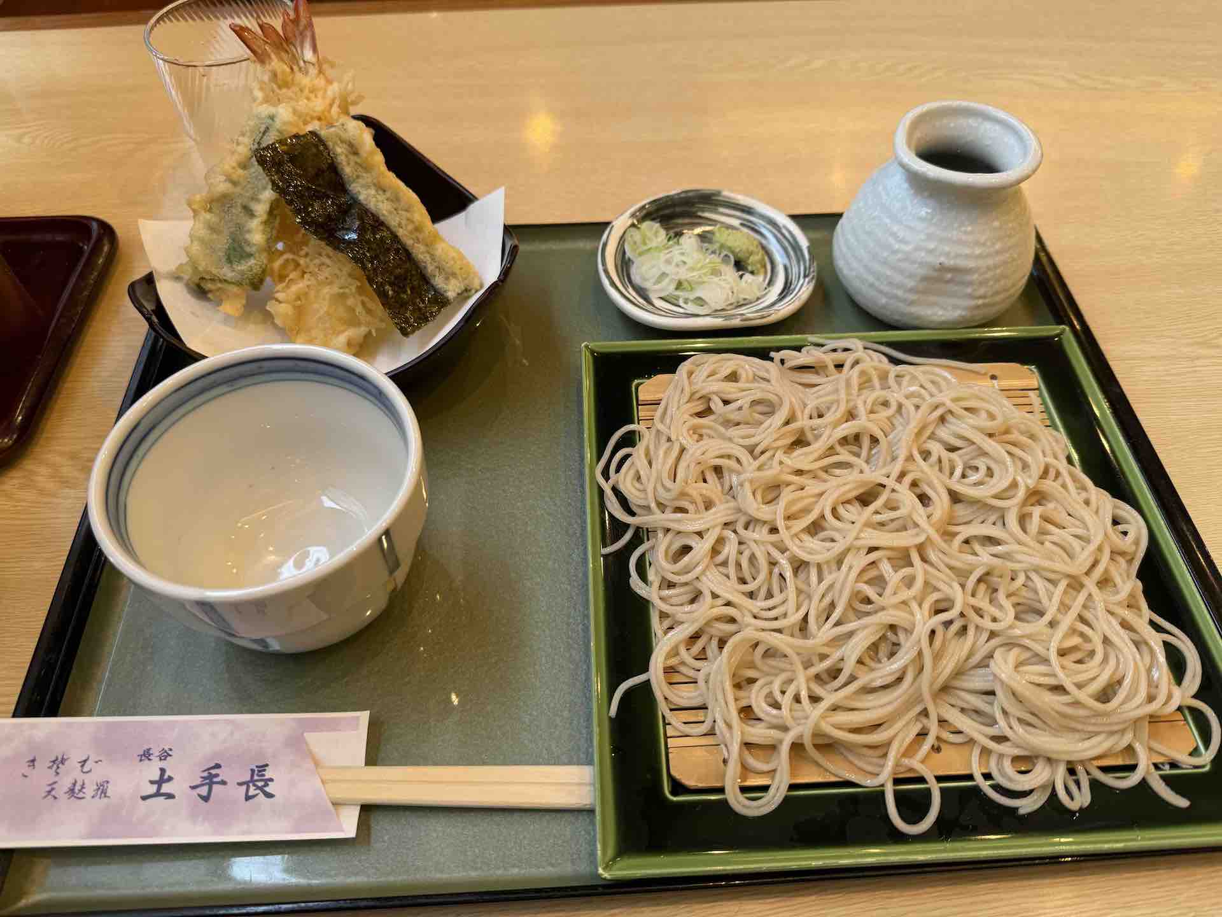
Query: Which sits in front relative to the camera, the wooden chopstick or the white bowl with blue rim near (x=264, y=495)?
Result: The wooden chopstick is nearer the lens.
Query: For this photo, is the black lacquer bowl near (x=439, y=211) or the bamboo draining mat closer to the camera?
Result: The bamboo draining mat is in front.
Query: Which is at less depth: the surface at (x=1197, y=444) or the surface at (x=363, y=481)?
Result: The surface at (x=363, y=481) is closest.
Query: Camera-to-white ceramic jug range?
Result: Roughly 16.9 inches.
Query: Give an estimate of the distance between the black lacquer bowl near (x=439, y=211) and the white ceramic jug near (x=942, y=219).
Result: Best guess: 9.4 inches.
